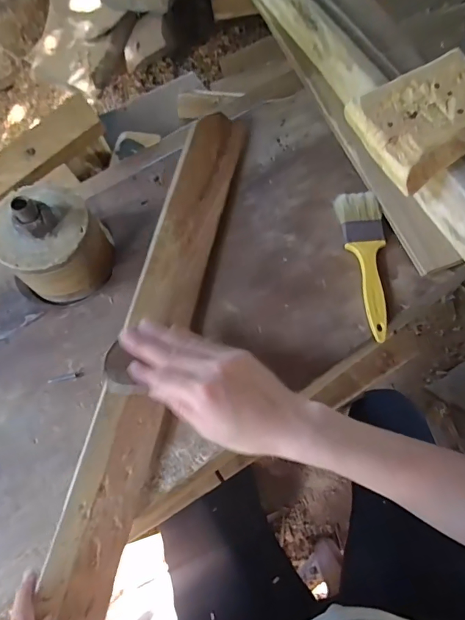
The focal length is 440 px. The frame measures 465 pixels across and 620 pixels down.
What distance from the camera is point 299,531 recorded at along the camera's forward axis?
3.434 feet

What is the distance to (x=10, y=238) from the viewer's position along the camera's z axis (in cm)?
45.2

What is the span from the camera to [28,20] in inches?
69.68

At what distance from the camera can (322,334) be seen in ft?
1.507

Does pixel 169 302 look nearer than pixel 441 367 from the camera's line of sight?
Yes

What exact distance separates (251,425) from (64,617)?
8.73 inches

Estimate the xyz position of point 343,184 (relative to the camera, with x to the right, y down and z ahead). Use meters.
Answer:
(0.133, -0.149, 0.530)

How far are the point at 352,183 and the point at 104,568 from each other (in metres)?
0.477

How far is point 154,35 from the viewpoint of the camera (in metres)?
1.502

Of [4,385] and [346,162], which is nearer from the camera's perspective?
[4,385]

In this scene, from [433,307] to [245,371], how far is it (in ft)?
3.359

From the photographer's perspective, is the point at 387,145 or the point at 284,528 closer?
the point at 387,145

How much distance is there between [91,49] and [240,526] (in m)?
1.484

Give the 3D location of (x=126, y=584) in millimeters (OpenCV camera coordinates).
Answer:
(-252, 652, 1029)

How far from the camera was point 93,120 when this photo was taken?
638mm

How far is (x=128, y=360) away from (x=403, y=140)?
1.142 ft

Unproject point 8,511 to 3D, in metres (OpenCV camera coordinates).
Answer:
(-0.213, 0.192, 0.422)

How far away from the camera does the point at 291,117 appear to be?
0.584 meters

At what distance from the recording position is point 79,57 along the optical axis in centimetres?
144.7

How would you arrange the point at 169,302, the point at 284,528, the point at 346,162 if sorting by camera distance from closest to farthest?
the point at 169,302 < the point at 346,162 < the point at 284,528

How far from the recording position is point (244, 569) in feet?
1.802

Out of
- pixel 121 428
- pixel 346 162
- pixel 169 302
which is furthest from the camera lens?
pixel 346 162

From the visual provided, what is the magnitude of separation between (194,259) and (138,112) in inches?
15.37
